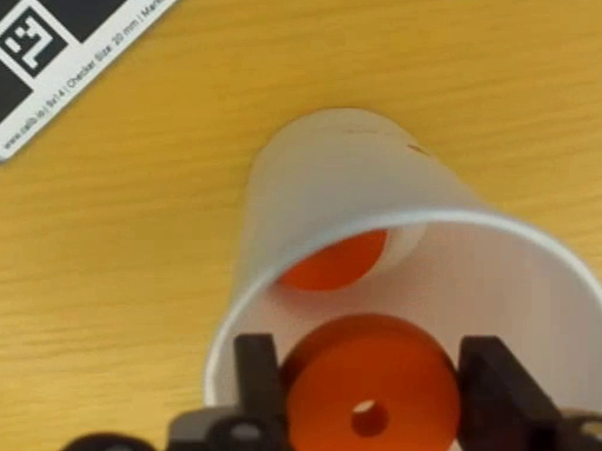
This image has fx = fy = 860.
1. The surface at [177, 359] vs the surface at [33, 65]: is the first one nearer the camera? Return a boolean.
false
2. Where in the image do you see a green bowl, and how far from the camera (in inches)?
not in this picture
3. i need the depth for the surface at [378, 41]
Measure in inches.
10.4
